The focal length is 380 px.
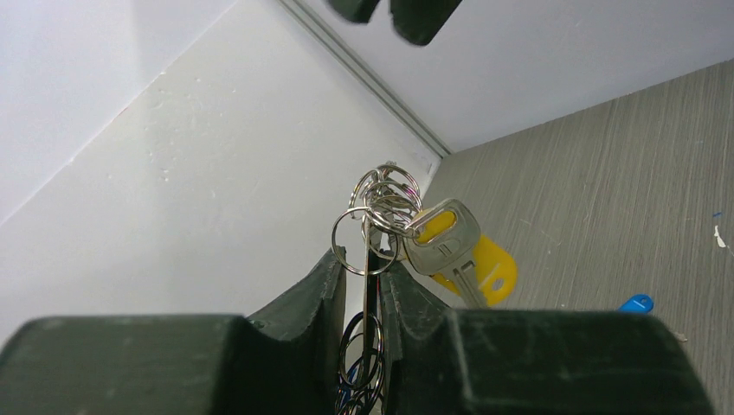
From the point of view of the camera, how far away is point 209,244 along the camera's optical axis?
26.52 inches

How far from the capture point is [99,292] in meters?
0.585

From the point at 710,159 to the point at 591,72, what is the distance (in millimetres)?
257

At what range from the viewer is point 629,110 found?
0.562 metres

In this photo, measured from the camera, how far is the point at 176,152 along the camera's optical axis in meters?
0.662

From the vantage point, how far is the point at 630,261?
0.420m

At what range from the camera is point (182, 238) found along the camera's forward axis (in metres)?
0.653

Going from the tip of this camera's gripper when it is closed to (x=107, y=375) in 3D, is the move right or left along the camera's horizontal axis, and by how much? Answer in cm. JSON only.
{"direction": "left", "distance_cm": 1.9}

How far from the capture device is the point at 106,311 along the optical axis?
588 millimetres

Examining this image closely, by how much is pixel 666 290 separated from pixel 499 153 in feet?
1.418

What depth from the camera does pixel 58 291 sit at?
22.12 inches

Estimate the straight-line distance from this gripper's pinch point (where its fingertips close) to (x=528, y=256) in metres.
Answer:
0.456

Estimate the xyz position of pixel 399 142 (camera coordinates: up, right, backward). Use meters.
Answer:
(0.166, 0.080, -0.916)

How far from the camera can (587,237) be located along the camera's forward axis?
0.483m

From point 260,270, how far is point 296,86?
0.390 meters

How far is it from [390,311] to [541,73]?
0.706 metres

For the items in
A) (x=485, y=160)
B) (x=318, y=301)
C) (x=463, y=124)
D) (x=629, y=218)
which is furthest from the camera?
(x=463, y=124)

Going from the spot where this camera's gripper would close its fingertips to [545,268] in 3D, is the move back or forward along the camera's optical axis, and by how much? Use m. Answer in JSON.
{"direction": "forward", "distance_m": 0.353}

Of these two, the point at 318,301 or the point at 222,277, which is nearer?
the point at 318,301

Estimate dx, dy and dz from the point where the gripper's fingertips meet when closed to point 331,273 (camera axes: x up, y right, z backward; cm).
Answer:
(-0.1, -0.8, 4.0)

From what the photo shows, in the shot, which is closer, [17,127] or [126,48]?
[17,127]

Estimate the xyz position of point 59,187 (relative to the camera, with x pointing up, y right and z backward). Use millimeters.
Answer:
(36, -479, -576)

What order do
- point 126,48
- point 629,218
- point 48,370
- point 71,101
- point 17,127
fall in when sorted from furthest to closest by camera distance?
point 126,48 > point 71,101 > point 17,127 > point 629,218 > point 48,370

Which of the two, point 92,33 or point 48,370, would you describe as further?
point 92,33

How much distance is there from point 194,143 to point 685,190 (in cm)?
73.1

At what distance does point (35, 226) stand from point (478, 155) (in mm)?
799

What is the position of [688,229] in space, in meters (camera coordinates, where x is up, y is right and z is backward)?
(-0.021, 0.343, -0.395)
